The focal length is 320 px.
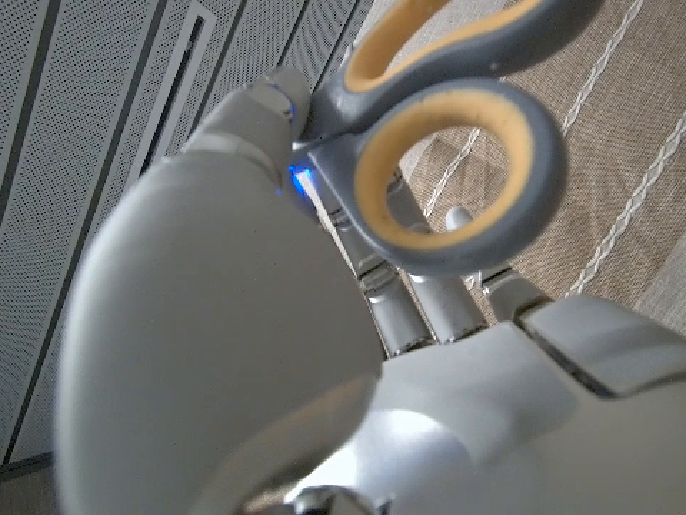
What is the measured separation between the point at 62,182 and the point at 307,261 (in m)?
1.336

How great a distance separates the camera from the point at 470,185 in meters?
0.443

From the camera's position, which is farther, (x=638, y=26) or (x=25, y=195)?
(x=25, y=195)

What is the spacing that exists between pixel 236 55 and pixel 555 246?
1.194m

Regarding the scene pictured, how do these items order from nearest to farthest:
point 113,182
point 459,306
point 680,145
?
point 459,306
point 680,145
point 113,182

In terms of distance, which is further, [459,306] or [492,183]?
[492,183]

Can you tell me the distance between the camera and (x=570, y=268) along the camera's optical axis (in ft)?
1.181

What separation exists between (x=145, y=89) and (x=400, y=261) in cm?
126.8

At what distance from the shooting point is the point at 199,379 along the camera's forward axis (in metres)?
0.045

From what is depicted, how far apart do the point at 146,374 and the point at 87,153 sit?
131.3cm

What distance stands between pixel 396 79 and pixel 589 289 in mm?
387

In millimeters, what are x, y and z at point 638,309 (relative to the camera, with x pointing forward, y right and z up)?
(319, 326, -53)

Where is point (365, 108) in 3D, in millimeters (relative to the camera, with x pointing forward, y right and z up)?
(95, 7, 40)

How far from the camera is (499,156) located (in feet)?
1.410

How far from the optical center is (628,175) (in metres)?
0.341

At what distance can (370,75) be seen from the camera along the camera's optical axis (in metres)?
0.103

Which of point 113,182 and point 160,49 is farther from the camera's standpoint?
point 113,182

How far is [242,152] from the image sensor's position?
8.0 cm

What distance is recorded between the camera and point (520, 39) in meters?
0.069

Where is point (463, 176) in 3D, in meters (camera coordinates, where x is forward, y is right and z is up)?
(0.451, 0.178, 0.108)

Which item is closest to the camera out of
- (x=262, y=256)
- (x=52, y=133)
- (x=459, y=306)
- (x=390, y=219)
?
(x=262, y=256)

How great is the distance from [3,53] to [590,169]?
50.59 inches

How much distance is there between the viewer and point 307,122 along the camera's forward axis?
114 mm
